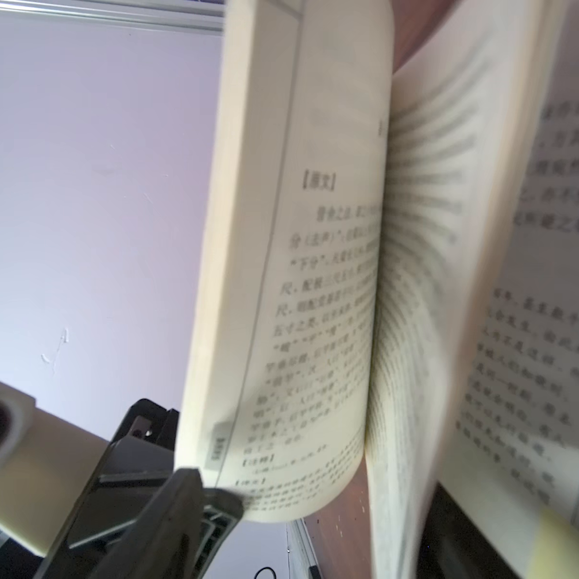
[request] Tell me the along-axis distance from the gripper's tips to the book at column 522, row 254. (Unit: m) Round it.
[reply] about 0.03 meters
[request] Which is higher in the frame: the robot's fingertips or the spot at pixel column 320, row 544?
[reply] the robot's fingertips
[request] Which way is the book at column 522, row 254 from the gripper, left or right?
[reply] right
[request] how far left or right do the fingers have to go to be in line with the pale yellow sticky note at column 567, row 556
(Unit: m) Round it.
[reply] 0.07 meters to the right
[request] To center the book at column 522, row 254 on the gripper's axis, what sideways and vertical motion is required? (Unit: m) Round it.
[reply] 0.07 meters to the right, then 0.05 meters up
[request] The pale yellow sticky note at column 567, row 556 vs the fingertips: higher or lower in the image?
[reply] lower
